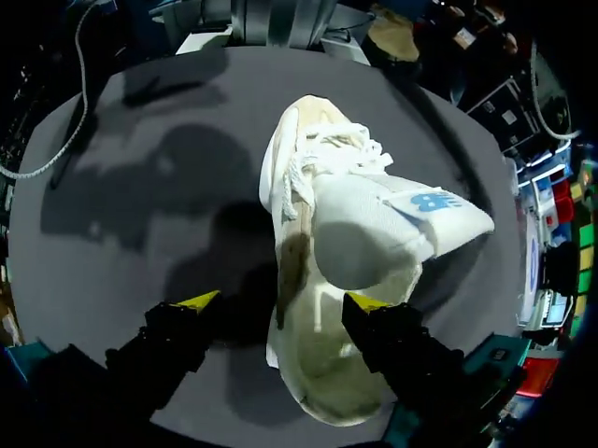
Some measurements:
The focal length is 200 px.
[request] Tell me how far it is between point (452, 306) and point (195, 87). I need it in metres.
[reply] My estimate is 0.517m.
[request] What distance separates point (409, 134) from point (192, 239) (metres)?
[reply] 0.340m
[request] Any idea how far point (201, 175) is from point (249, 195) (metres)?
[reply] They're about 0.059m apart.
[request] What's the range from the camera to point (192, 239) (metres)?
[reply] Looks like 0.181m.
